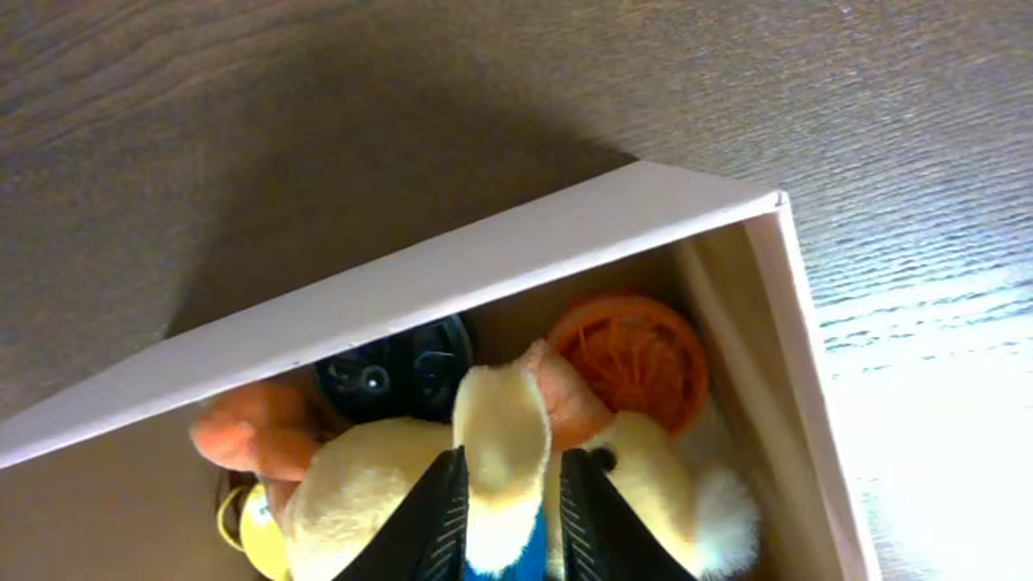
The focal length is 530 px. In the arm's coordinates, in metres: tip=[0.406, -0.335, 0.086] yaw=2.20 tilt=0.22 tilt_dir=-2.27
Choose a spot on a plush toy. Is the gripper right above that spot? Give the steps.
Plush toy: pixel (501, 436)
Where the gripper would land: (516, 452)
Offset right in the picture ≈ -0.004 m
Offset up in the picture ≈ 0.002 m
Picture right, in the arm's axes = (cos(yaw), sin(yaw)) = (cos(2.20), sin(2.20)) = (-0.589, 0.808)
Picture up, in the arm's axes = (-sin(yaw), cos(yaw)) = (-0.808, -0.589)
Move = offset right × picture right + offset up × picture up = -0.004 × (-0.589, 0.808) + 0.002 × (-0.808, -0.589) = (0.001, -0.004) m
Target = tip + move = (0.406, -0.335) + (0.001, -0.004) = (0.407, -0.339) m
Distance to move = √(0.001² + (-0.004)²) = 0.004 m
Lined up (within 0.02 m)? 0.004 < 0.02, so yes
